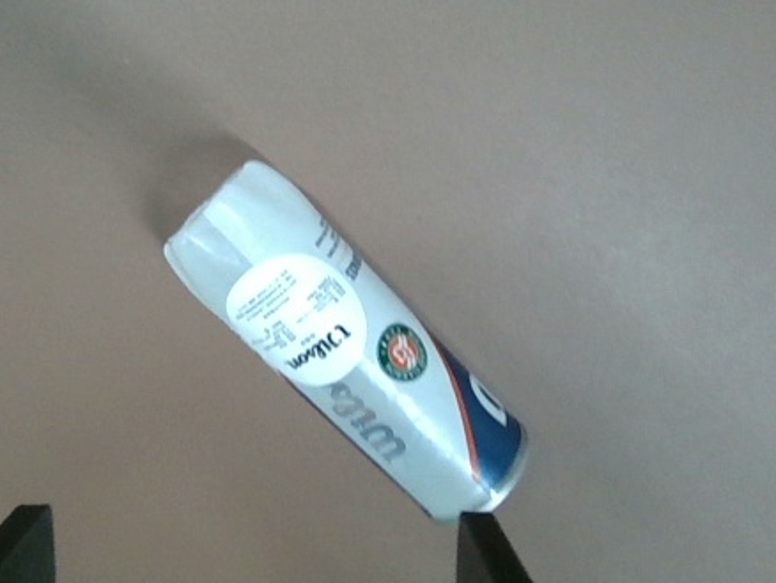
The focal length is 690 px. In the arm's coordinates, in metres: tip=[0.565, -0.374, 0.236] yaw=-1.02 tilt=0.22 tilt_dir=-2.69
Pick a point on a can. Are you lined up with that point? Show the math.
Can: pixel (264, 261)
Where the gripper would land: (284, 317)
Offset right in the image ≈ -0.008 m
Offset up in the image ≈ 0.026 m
Image right, in the arm's axes = (cos(yaw), sin(yaw)) = (cos(-1.02), sin(-1.02)) = (0.523, -0.852)
Image up, in the arm's axes = (-sin(yaw), cos(yaw)) = (0.852, 0.523)
Move = offset right * image right + offset up * image up = -0.008 * (0.523, -0.852) + 0.026 * (0.852, 0.523) = (0.018, 0.020) m
Goal = tip + move = (0.565, -0.374) + (0.018, 0.020) = (0.583, -0.354) m
Length of the move = sqrt(0.018^2 + 0.020^2) = 0.027 m
Lined up (within 0.02 m)? 0.027 >= 0.02, so no
